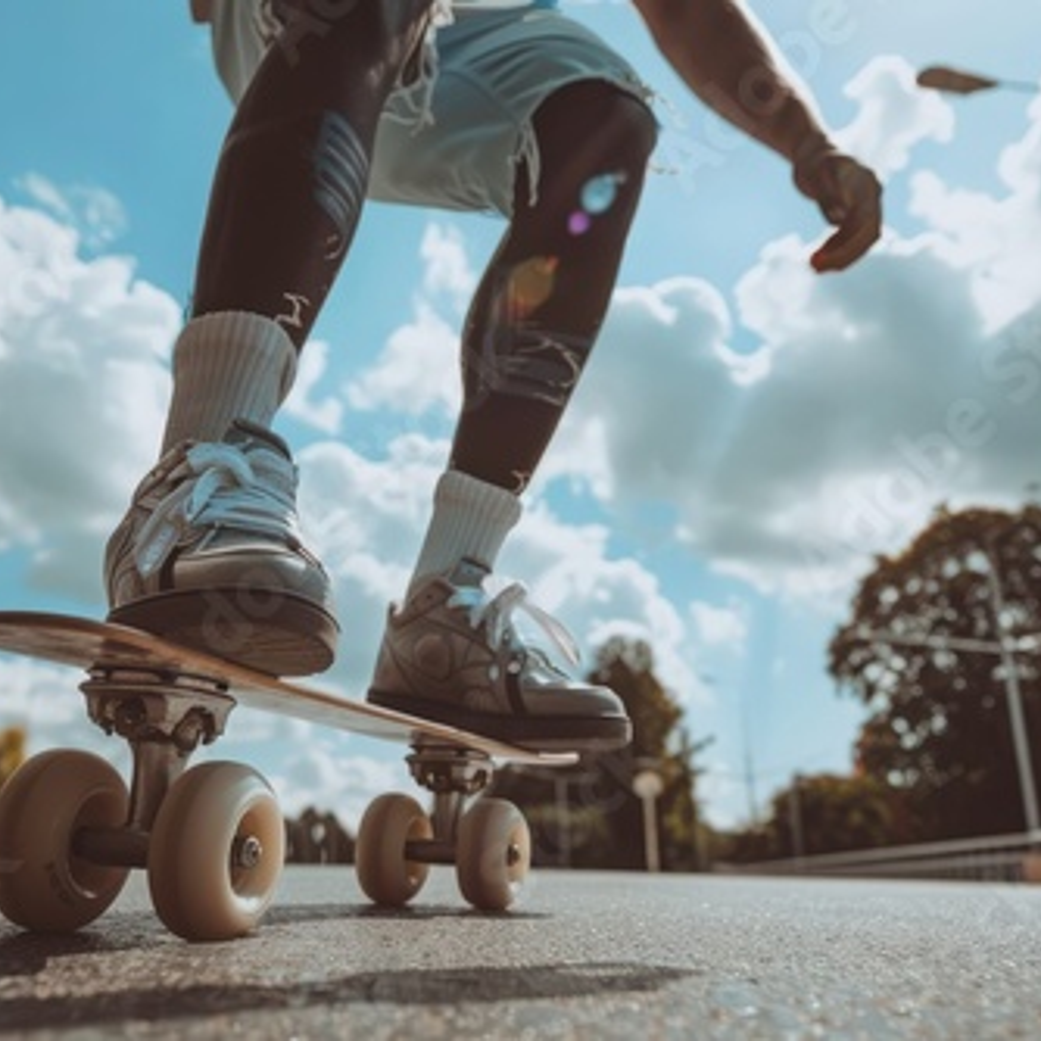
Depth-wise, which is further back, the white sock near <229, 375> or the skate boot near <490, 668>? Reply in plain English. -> That would be the skate boot.
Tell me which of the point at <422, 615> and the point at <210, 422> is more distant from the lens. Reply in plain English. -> It would be the point at <422, 615>.
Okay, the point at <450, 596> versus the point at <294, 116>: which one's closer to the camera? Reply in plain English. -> Going with the point at <294, 116>.
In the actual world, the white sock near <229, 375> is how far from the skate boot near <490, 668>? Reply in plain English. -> The distance is about 40.1 centimeters.
